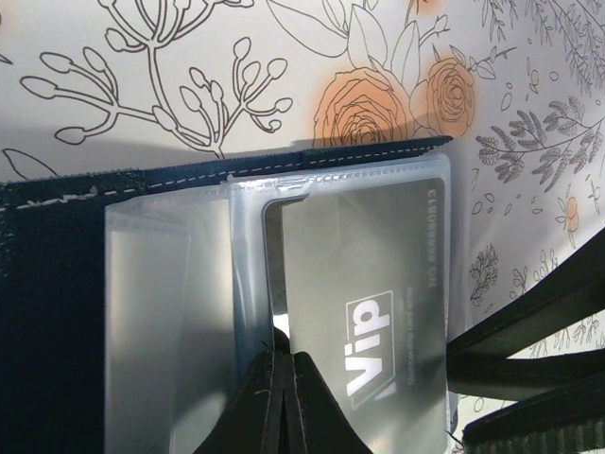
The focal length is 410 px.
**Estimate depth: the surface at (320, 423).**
Looks like 61 millimeters.

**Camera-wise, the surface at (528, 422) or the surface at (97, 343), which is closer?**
It looks like the surface at (97, 343) is nearer.

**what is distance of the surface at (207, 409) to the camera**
Estimated at 90 millimeters.

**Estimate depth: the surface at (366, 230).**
Looks like 100 millimeters.

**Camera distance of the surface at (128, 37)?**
Estimated at 75 millimeters.

